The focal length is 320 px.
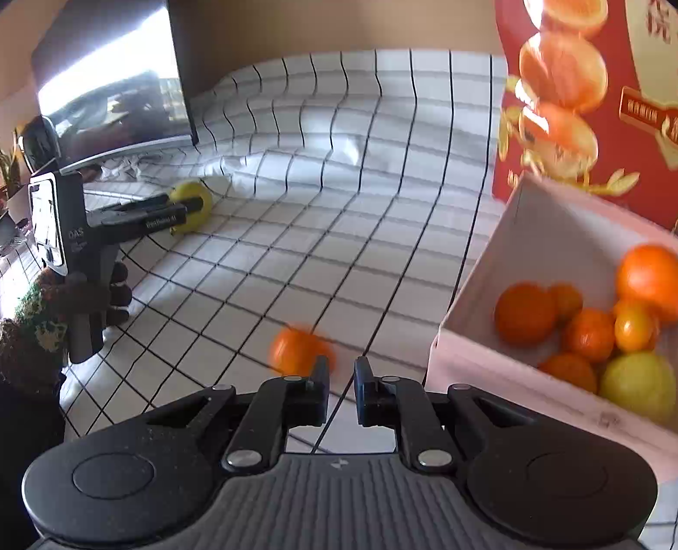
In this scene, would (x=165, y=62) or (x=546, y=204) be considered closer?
(x=546, y=204)

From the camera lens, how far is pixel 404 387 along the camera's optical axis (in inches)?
3.55

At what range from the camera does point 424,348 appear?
0.222 meters

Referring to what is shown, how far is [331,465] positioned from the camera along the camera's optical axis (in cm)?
5.4

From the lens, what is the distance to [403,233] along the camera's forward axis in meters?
0.314

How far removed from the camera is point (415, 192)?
357mm

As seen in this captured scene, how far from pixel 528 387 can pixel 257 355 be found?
0.627 ft

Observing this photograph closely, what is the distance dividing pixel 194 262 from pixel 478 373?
31.1 centimetres

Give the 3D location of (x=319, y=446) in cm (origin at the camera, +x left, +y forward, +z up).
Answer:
(1.2, 18.3, -10.8)

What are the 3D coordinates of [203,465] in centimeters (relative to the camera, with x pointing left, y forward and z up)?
(2.6, 5.0, -3.6)

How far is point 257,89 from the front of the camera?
42.7cm

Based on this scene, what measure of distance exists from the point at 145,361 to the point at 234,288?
11.3 cm

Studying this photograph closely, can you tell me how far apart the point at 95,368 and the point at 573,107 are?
0.504 m

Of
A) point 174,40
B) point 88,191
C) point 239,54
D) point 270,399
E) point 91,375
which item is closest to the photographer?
point 270,399

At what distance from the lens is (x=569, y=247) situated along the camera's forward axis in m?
0.241

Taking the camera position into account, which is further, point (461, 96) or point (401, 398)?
point (461, 96)

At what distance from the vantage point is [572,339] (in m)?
0.167

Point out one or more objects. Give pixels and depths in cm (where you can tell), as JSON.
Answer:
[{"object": "blurred mandarin", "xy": [297, 348]}, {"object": "white box", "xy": [474, 299], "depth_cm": 18.8}]
